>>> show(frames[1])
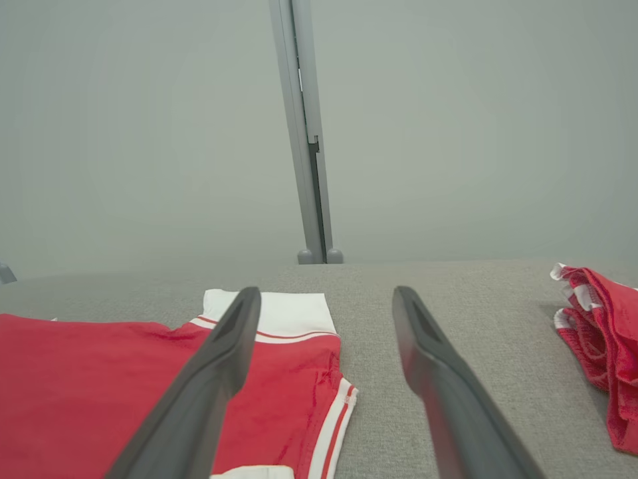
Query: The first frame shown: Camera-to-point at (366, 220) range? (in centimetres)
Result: 76.6 cm
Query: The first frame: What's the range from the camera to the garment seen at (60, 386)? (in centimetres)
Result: 28.5 cm
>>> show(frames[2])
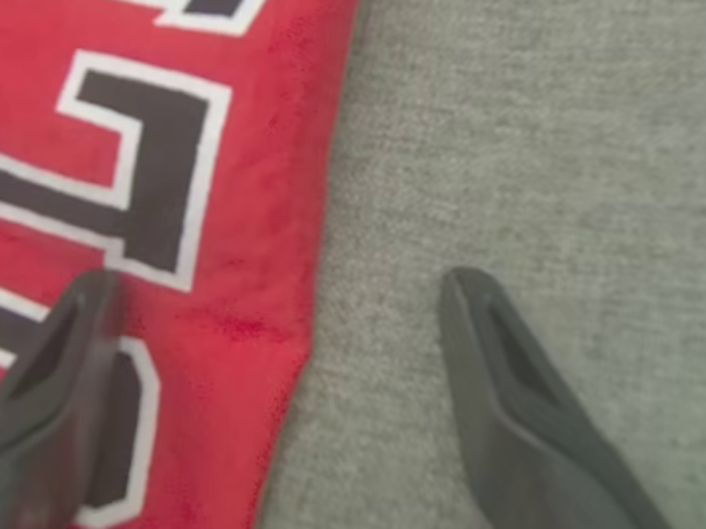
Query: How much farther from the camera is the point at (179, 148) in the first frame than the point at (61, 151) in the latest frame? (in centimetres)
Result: 66.8 cm
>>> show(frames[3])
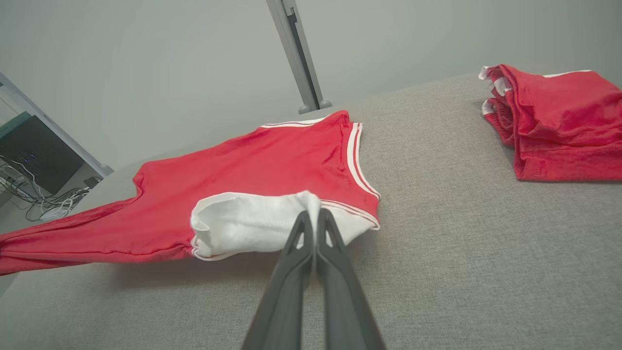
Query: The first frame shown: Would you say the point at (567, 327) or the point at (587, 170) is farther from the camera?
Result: the point at (587, 170)
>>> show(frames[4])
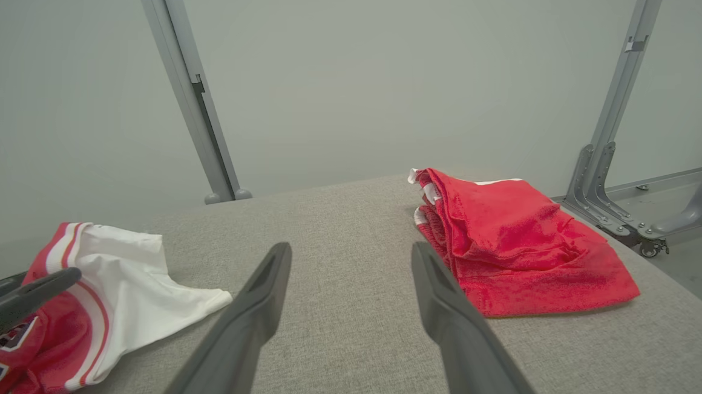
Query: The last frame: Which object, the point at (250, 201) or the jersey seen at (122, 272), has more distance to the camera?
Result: the point at (250, 201)
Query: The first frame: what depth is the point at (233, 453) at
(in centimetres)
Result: 21.1 cm
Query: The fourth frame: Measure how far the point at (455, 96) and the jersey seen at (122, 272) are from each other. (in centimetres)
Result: 73.7 cm
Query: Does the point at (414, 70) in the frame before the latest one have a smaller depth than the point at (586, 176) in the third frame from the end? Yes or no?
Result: no
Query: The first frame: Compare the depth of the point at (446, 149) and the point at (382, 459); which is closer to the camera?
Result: the point at (382, 459)
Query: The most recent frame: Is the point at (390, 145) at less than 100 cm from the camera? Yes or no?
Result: yes
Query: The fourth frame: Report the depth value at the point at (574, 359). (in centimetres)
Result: 18.0 cm
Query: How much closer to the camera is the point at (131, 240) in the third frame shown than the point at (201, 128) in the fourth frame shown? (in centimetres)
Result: 42.0 cm
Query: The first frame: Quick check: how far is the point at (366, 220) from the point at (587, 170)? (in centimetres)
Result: 44.9 cm
